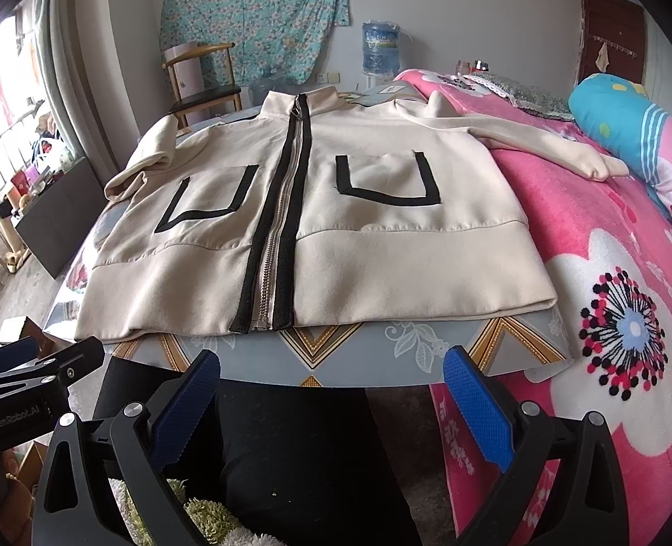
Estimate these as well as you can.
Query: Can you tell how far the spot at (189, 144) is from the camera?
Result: 17.3in
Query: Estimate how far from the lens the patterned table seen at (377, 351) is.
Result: 7.3in
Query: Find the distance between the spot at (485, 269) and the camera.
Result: 8.1in
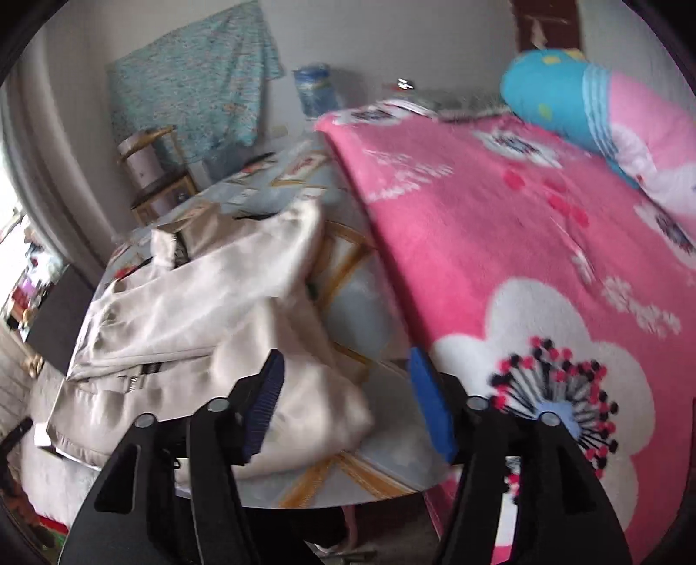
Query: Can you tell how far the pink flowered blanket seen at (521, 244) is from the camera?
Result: 9.3in
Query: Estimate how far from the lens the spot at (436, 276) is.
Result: 9.9in
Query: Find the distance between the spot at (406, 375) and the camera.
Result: 8.0in
